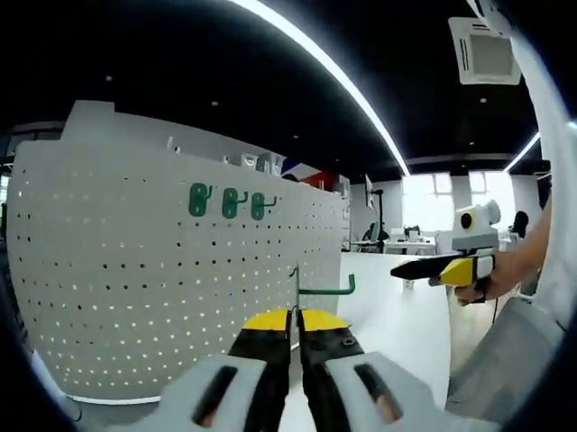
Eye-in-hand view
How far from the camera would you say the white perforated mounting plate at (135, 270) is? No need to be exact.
163 millimetres.
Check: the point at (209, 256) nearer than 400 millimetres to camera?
Yes.
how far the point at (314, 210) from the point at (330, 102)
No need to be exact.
2744 millimetres.
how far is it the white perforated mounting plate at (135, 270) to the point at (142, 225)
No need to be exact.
55 millimetres.
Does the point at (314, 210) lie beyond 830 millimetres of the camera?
No.
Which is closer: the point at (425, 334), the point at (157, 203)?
The point at (157, 203).
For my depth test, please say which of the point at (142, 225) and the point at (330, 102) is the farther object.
The point at (330, 102).
